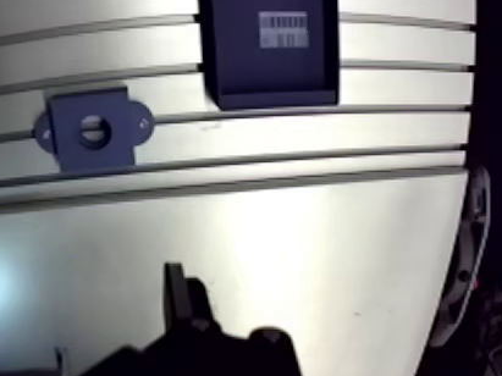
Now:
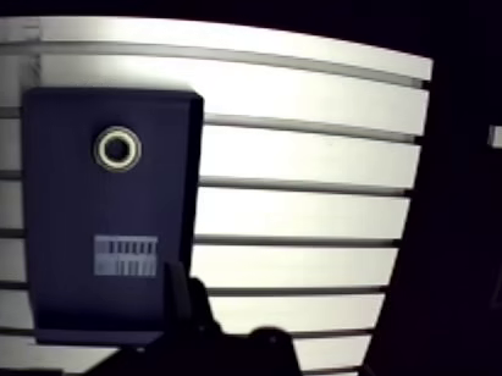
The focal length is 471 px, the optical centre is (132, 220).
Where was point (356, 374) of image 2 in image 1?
[464, 153]
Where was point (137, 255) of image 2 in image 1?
[292, 29]
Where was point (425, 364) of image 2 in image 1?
[483, 254]
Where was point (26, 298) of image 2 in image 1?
[201, 80]
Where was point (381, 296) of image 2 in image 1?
[471, 74]
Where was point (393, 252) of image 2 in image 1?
[472, 35]
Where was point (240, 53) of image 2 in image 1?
out of view
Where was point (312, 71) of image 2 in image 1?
out of view
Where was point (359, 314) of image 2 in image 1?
[456, 90]
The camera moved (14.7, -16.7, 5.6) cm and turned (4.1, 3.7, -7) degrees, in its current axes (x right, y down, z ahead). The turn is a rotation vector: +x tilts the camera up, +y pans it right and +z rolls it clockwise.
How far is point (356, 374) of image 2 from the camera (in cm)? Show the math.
Same point in image 1: (464, 153)
Lens distortion: too large to triangulate
Depth by eye ≈ 44.9 cm
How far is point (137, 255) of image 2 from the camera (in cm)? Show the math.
Same point in image 1: (292, 29)
Lens distortion: too large to triangulate
Depth by eye ≈ 38.1 cm
